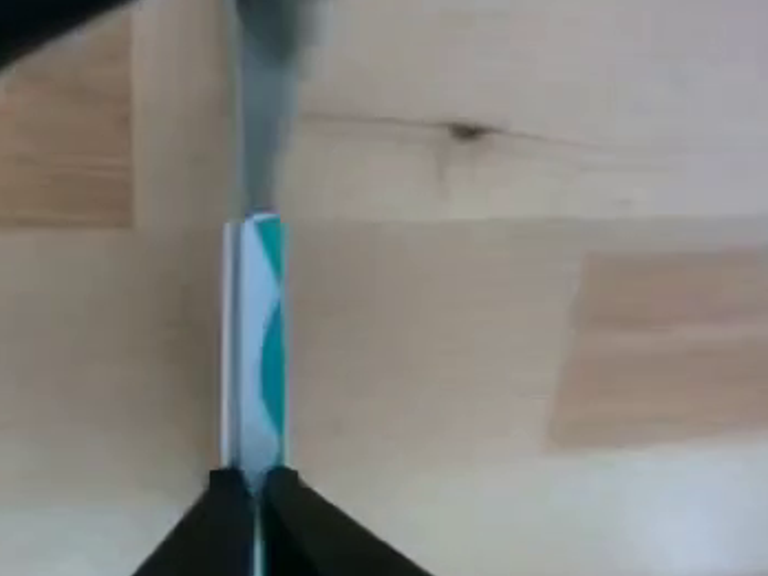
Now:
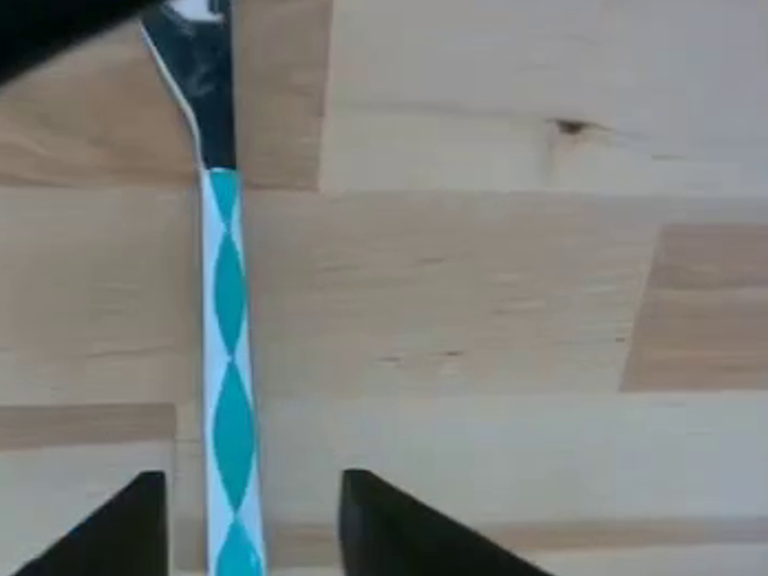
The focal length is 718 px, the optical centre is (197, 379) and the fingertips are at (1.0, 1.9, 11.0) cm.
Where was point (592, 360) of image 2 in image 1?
[511, 420]
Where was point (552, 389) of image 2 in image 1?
[460, 458]
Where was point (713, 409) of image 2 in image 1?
[652, 466]
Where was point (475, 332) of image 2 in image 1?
[360, 397]
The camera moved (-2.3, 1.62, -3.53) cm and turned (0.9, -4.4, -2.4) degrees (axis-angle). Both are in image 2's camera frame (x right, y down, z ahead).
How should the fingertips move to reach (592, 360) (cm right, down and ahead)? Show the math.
Match in image 1: (511, 420)
Lens distortion: small
Corrected for the turn = (511, 420) rotated by (-0.9, 4.4, 2.4) degrees = (577, 448)
Disparity in y = 448 - 360 = 88 px
Pixels from centre = 448 - 379 = 69 px
Depth = (focal length · move down - pixels from centre · move ahead) / disparity = (718 · 1.62 - 69 · (-3.53)) / 88 = (1163.16 - (-243.57)) / 88 = 1406.73 / 88 = 16.0 cm
Right of the camera = (x - centre x) · depth / focal length = (592 - 197) · 16.0 / 718 = 8.8 cm
Down from the camera = (y - centre y) · depth / focal length = (360 - 379) · 16.0 / 718 = -0.4 cm
Offset = (right, down, depth) - fingertips = (8.8, -0.4, 16.0) - (1.0, 1.9, 11.0) = (7.8, -2.3, 5.0) cm
Between the fingers? no
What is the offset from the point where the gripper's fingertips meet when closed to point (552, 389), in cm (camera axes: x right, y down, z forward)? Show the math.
Match in image 1: (460, 458)
Lens distortion: small
Corrected for the turn = (460, 458) rotated by (-0.9, 4.4, 2.4) degrees = (521, 485)
Disparity in y = 485 - 389 = 96 px
Pixels from centre = 485 - 379 = 106 px
Depth = (focal length · move down - pixels from centre · move ahead) / disparity = (718 · 1.62 - 106 · (-3.53)) / 96 = (1163.16 - (-374.18)) / 96 = 1537.34 / 96 = 16.0 cm
Right of the camera = (x - centre x) · depth / focal length = (552 - 197) · 16.0 / 718 = 7.9 cm
Down from the camera = (y - centre y) · depth / focal length = (389 - 379) · 16.0 / 718 = 0.2 cm
Offset = (right, down, depth) - fingertips = (7.9, 0.2, 16.0) - (1.0, 1.9, 11.0) = (6.9, -1.7, 5.0) cm
Between the fingers? no
